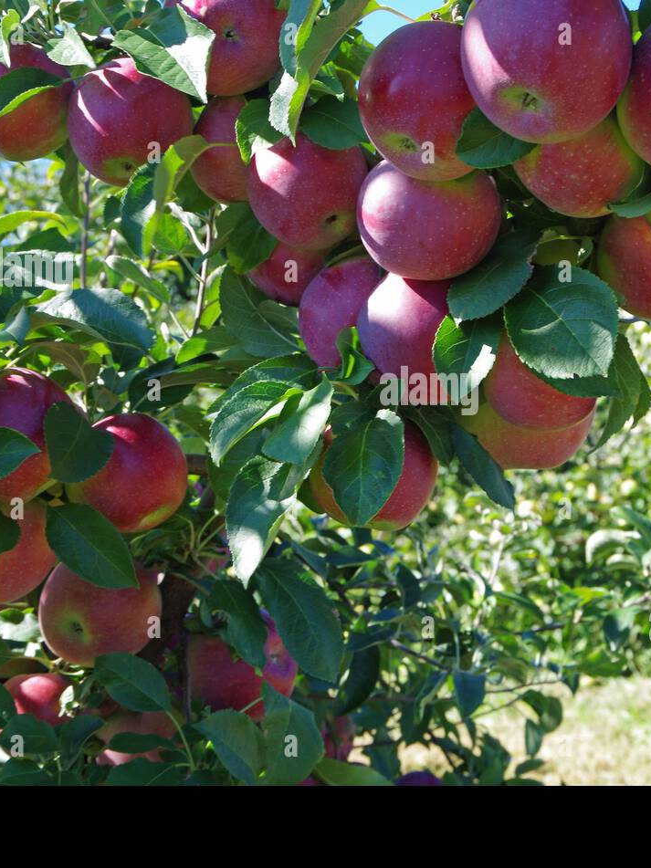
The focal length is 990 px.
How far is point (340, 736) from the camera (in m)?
1.403
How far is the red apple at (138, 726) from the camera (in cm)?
106.2
